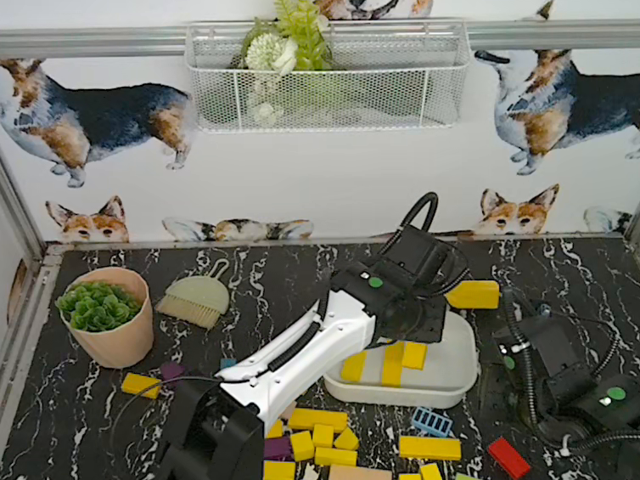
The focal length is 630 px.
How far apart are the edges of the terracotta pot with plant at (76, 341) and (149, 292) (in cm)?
13.3
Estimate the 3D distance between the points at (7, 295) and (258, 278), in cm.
47.3
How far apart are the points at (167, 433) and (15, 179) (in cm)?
76.3
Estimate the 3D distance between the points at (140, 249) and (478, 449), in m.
0.735
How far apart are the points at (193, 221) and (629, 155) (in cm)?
82.0
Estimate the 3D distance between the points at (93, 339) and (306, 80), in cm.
49.8
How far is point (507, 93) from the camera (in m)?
1.047
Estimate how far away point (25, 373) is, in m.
1.067
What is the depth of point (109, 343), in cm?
97.7
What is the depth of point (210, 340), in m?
1.102
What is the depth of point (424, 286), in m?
0.761
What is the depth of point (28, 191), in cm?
116.9
